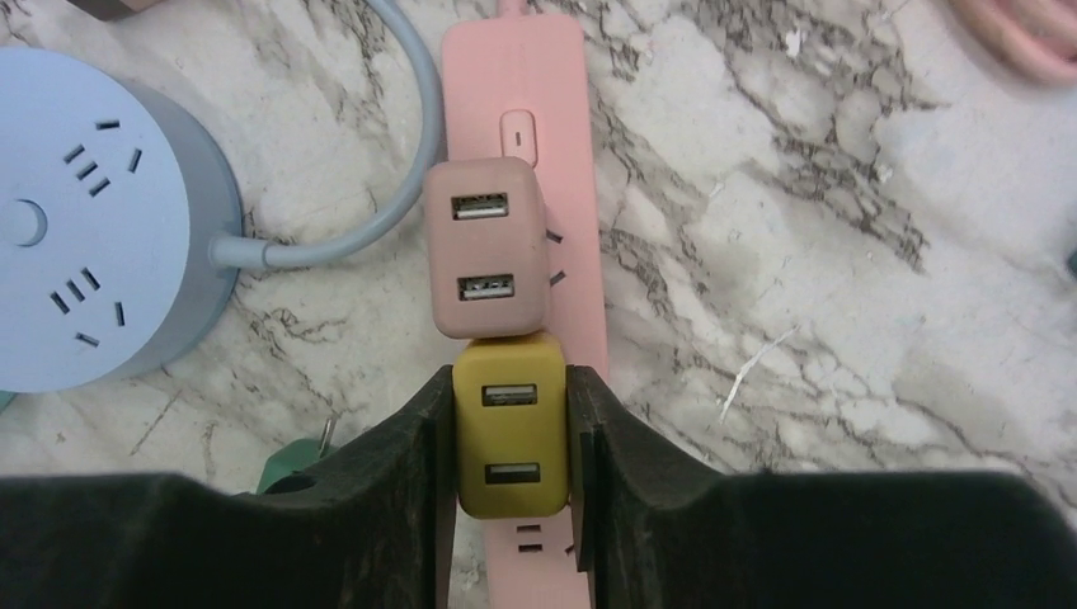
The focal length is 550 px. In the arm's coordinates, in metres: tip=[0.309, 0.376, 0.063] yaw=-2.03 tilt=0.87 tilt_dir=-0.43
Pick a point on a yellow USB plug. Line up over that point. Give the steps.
Yellow USB plug: pixel (509, 368)
Going straight down, the gripper lands at: (517, 376)
Error right in the picture: about 0.000 m
Error up in the picture: about 0.005 m
Picture right, in the arm's axes = (cos(yaw), sin(yaw)) = (cos(-2.03), sin(-2.03)) = (-0.443, -0.896)
Picture up, in the arm's axes = (-sin(yaw), cos(yaw)) = (0.896, -0.443)
Move = error right * picture right + error up * picture up = 0.000 * (-0.443, -0.896) + 0.005 * (0.896, -0.443) = (0.004, -0.002) m
Target = tip + move = (0.309, 0.376) + (0.004, -0.002) = (0.313, 0.374) m
Length of the move = sqrt(0.004^2 + (-0.002)^2) = 0.004 m
Lined up before the move (within 0.02 m)? 0.004 < 0.02, so yes
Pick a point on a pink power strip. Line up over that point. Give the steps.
Pink power strip: pixel (513, 70)
Going straight down, the gripper lands at: (517, 376)
Error right in the picture: about -0.002 m
Error up in the picture: about 0.090 m
Picture right, in the arm's axes = (cos(yaw), sin(yaw)) = (cos(-2.03), sin(-2.03)) = (-0.443, -0.896)
Picture up, in the arm's axes = (-sin(yaw), cos(yaw)) = (0.896, -0.443)
Move = error right * picture right + error up * picture up = -0.002 * (-0.443, -0.896) + 0.090 * (0.896, -0.443) = (0.082, -0.038) m
Target = tip + move = (0.309, 0.376) + (0.082, -0.038) = (0.391, 0.338) m
Length of the move = sqrt(0.082^2 + (-0.038)^2) = 0.090 m
Lined up before the move (within 0.02 m)? 0.090 >= 0.02, so no
